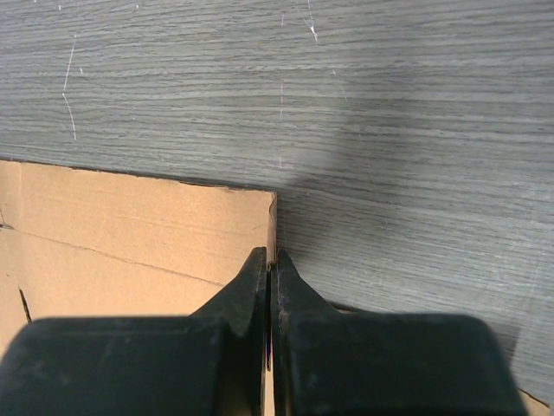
[request] Given point (143,122) and point (421,55), return the one closer to the camera.
[reply] The closer one is point (421,55).
[request] How far off is point (220,287) from whoever took this picture (millimeters)?
[reply] It's about 205 mm away.
[request] Point (467,173) is how far from the camera (millimeters)?
[reply] It's 135 mm away.
